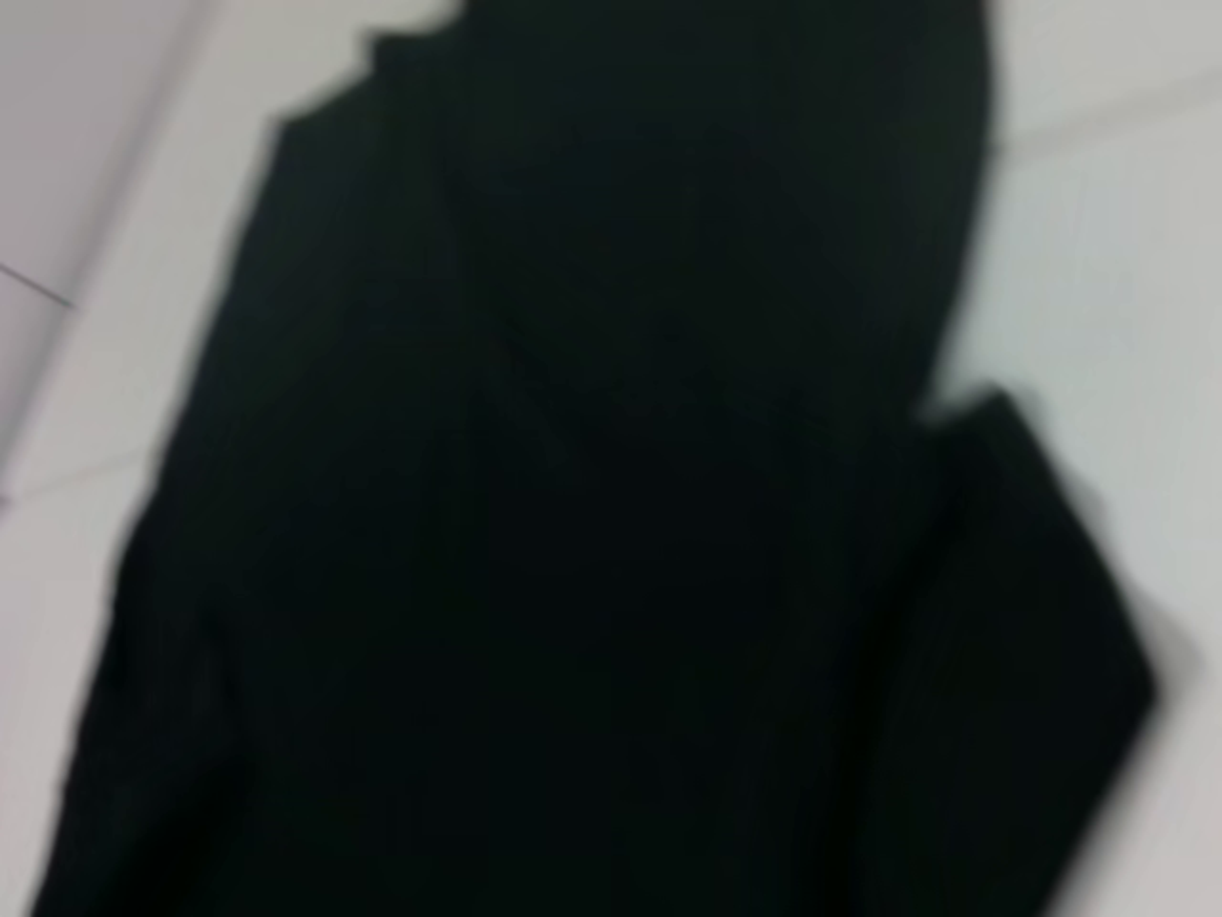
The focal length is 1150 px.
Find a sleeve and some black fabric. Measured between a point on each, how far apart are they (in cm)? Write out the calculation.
Sleeve: pixel (1007, 707), depth ≈ 28.7 cm
Black fabric: pixel (562, 581), depth ≈ 40.0 cm
Offset across the image ≈ 11.7 cm
Depth offset = 40.0 − 28.7 = 11.3 cm
Straight-line distance = √(offset across the image² + depth offset²) = √(11.7² + 11.3²) = 16.3 cm
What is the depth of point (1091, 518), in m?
0.297
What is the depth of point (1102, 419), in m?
0.308
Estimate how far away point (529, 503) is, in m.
0.428
